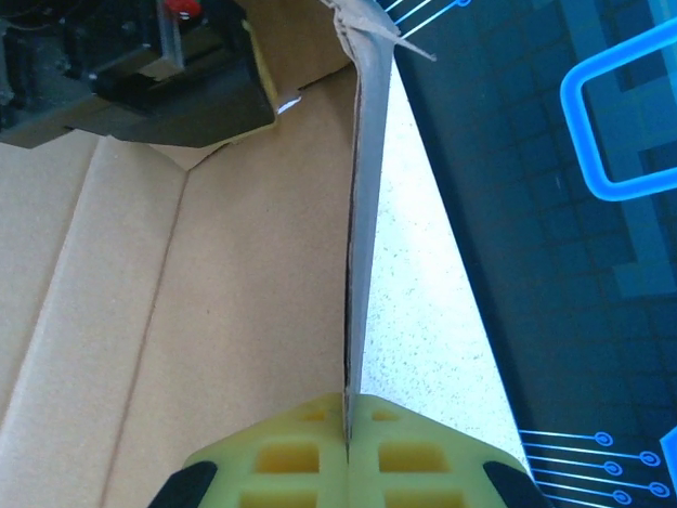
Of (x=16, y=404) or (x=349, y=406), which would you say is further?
(x=16, y=404)

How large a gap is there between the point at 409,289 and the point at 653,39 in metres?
0.294

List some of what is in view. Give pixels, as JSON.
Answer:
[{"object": "box floor", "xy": [189, 318]}]

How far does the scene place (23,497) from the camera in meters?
0.186

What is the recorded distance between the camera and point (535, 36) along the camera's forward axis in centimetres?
39.9

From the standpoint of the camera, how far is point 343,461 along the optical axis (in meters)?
0.063

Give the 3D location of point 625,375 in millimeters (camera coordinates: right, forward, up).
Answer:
(298, 433, -126)

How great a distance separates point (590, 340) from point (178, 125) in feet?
1.519

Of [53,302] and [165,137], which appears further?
[53,302]

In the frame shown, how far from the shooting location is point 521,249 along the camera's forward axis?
467 mm

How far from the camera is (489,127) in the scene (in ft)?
1.482

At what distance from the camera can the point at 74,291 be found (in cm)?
20.6

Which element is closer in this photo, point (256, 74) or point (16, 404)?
point (256, 74)

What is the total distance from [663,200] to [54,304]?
0.464 meters

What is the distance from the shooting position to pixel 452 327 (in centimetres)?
45.5

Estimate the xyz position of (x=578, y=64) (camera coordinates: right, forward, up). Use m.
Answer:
(0.220, 0.384, 0.174)

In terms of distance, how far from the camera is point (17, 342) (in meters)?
0.191

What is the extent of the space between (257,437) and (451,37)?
0.479m
